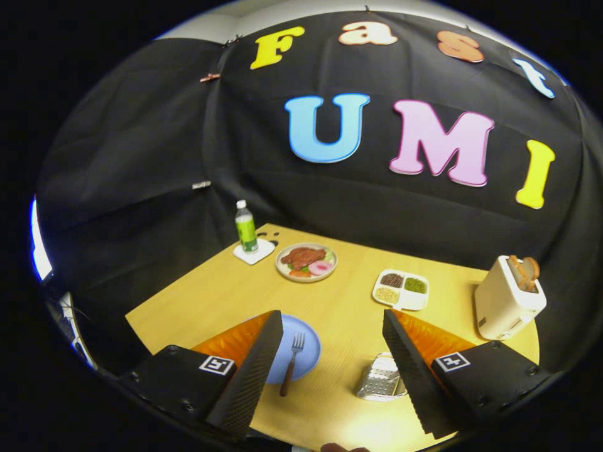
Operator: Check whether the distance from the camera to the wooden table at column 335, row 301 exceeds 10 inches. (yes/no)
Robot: Yes
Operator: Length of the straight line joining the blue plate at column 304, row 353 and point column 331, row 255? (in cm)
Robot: About 39.9 centimetres, straight-line.
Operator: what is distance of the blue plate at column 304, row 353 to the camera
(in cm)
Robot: Close to 34.0 centimetres.
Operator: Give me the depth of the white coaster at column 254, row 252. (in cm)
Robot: About 73.1 centimetres from the camera.
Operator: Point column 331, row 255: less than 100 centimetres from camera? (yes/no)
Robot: Yes
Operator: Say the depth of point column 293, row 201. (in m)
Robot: Roughly 0.910 metres from the viewpoint.
